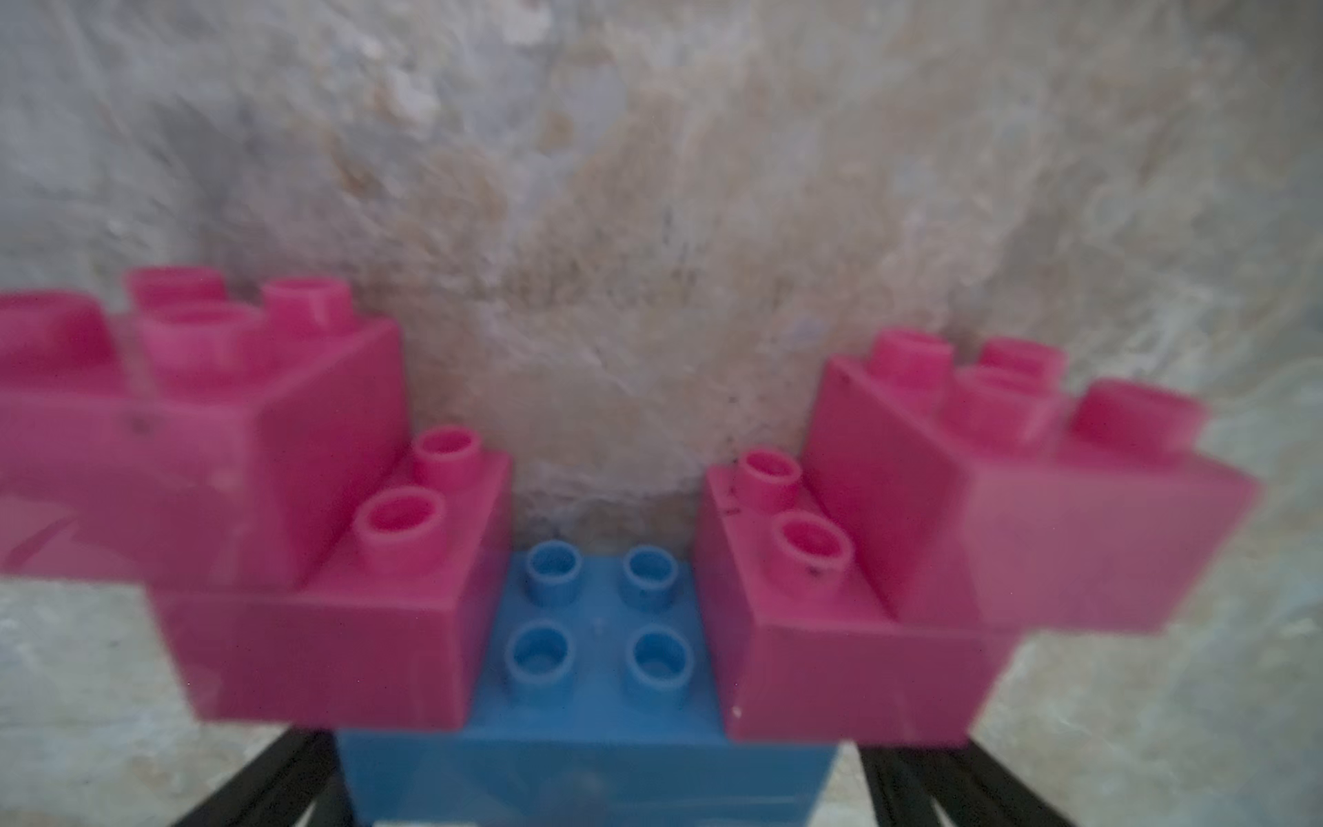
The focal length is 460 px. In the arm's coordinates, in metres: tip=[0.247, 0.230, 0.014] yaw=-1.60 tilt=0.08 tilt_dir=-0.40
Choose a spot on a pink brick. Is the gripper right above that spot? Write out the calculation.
Pink brick: pixel (824, 673)
Where the gripper would land: (635, 665)
Error right in the image ≈ 0.021 m
Error up in the image ≈ 0.036 m
Image right, in the arm's axes = (cos(yaw), sin(yaw)) = (cos(-1.60), sin(-1.60)) = (-0.029, -1.000)
Image up, in the arm's axes = (-sin(yaw), cos(yaw)) = (1.000, -0.029)
Move = error right · image right + error up · image up = 0.021 · (-0.029, -1.000) + 0.036 · (1.000, -0.029) = (0.035, -0.022) m
New position = tip + move = (0.247, 0.230) + (0.035, -0.022) = (0.282, 0.208) m
Length of the move = √(0.035² + (-0.022)²) = 0.041 m
Lined up (within 0.02 m)? 0.041 ≥ 0.02, so no
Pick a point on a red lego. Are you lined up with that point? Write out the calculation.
Red lego: pixel (360, 650)
Where the gripper would land: (635, 665)
Error right in the image ≈ -0.031 m
Error up in the image ≈ 0.041 m
Image right, in the arm's axes = (cos(yaw), sin(yaw)) = (cos(-1.60), sin(-1.60)) = (-0.029, -1.000)
Image up, in the arm's axes = (-sin(yaw), cos(yaw)) = (1.000, -0.029)
Move = error right · image right + error up · image up = -0.031 · (-0.029, -1.000) + 0.041 · (1.000, -0.029) = (0.042, 0.030) m
New position = tip + move = (0.247, 0.230) + (0.042, 0.030) = (0.289, 0.260) m
Length of the move = √(0.042² + 0.030²) = 0.052 m
Lined up (within 0.02 m)? 0.052 ≥ 0.02, so no
